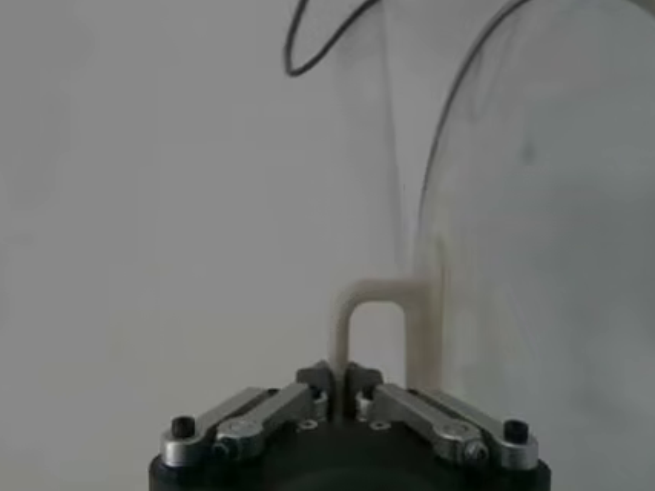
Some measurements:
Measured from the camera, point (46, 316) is 20.3 in away.
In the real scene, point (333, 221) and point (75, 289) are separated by 11.1 in, point to point.
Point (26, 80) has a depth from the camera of 19.8 in.
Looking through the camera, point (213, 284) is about 21.1 in away.
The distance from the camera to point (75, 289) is 20.4 in.
